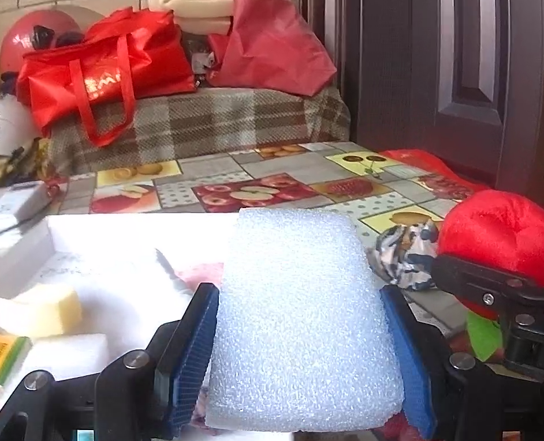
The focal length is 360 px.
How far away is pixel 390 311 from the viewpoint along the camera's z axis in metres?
0.102

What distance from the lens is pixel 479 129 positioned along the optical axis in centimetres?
73.8

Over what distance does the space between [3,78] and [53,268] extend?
2.355ft

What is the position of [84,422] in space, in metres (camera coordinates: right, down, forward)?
(-0.045, 0.048, 0.066)

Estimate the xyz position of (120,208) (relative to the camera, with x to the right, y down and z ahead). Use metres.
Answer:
(-0.215, -0.015, 0.473)

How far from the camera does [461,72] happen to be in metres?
0.747

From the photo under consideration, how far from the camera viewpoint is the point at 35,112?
0.644 m

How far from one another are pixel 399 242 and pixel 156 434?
263mm

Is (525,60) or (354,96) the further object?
(354,96)

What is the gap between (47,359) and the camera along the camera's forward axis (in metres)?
0.167

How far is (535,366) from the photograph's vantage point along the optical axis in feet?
0.286

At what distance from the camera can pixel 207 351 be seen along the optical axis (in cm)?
9.4

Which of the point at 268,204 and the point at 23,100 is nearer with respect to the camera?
the point at 268,204

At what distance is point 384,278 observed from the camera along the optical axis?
12.32 inches

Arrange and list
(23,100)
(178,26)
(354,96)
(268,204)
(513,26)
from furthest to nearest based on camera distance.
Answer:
(354,96)
(178,26)
(23,100)
(513,26)
(268,204)

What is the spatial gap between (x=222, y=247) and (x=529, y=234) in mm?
272

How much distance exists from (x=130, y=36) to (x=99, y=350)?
2.320ft

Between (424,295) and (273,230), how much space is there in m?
0.204

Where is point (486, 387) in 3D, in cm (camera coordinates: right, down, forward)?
(4.6, 3.7, 6.1)

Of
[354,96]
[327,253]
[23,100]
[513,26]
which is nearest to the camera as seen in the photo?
[327,253]

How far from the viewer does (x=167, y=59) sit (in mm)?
719

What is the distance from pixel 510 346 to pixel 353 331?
0.056 metres
